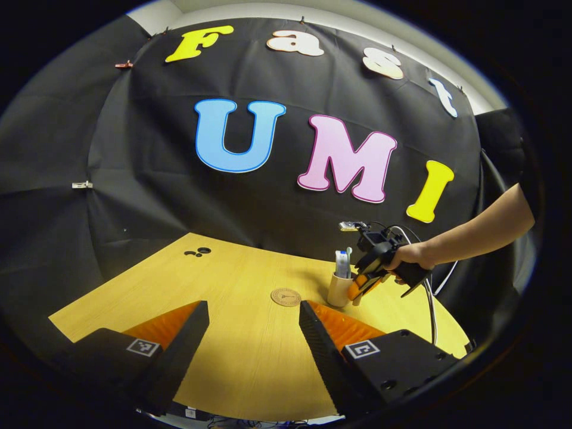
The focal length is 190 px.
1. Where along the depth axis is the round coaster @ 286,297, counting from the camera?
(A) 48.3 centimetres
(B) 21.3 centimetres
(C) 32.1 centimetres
A
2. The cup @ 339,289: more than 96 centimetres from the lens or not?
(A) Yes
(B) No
B
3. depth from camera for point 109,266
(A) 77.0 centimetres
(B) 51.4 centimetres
B
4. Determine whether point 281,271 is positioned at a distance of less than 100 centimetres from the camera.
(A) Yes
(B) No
A
